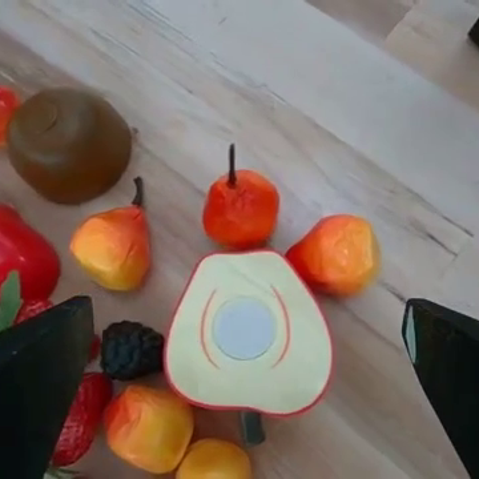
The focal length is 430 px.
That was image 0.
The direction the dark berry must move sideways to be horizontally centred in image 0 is right.
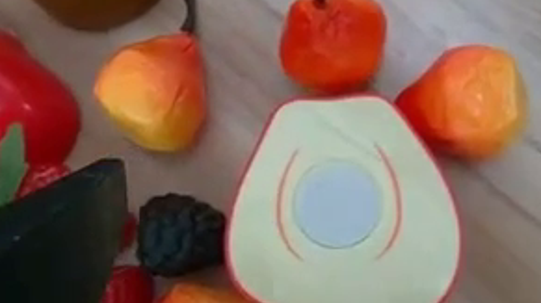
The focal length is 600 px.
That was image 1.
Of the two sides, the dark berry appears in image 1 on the left.
